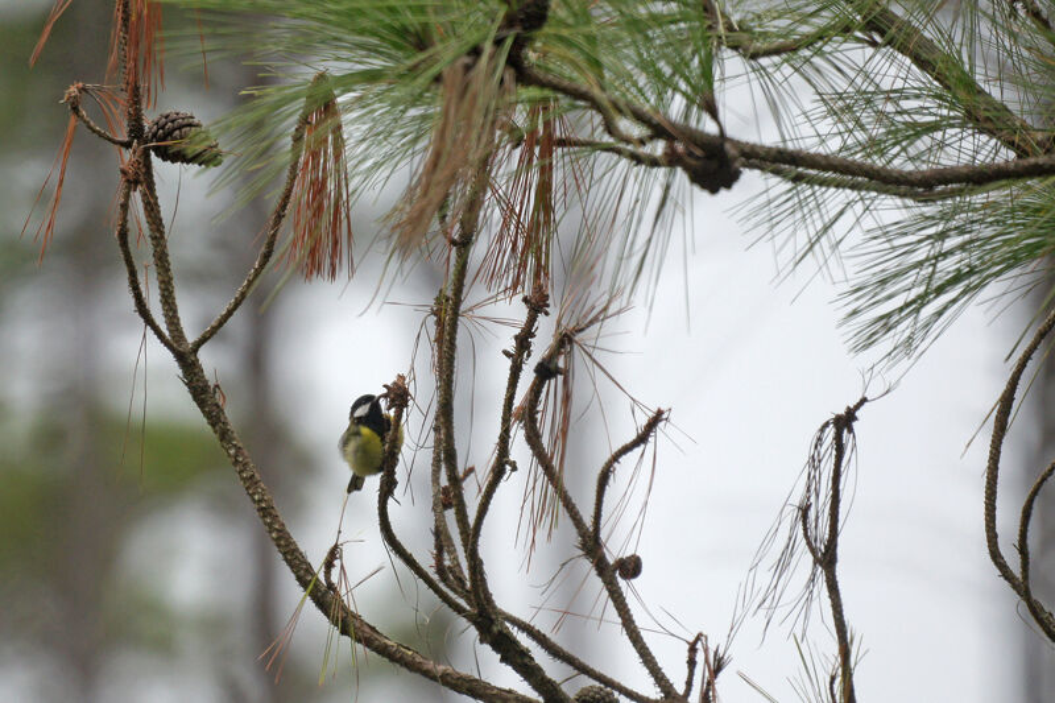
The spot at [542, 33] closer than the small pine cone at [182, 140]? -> yep
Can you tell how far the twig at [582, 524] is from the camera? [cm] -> 141.5 cm
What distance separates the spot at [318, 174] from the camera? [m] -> 1.345 m
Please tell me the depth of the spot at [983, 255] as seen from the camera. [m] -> 1.448 m
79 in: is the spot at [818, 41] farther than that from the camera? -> nope
